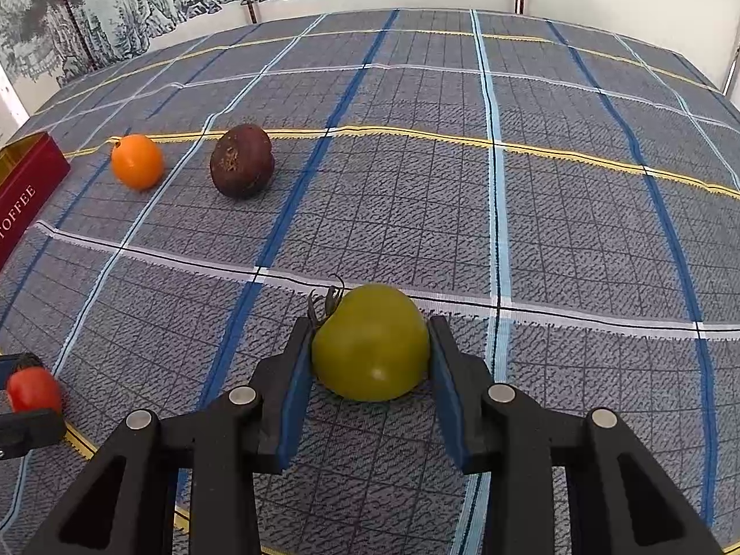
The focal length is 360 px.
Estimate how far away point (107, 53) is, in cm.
61.6
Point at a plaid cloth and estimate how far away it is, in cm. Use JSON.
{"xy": [544, 203], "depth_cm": 16.4}
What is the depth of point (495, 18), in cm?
36.9
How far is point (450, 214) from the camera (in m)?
0.166
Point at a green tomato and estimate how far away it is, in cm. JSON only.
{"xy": [370, 342], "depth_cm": 9.5}
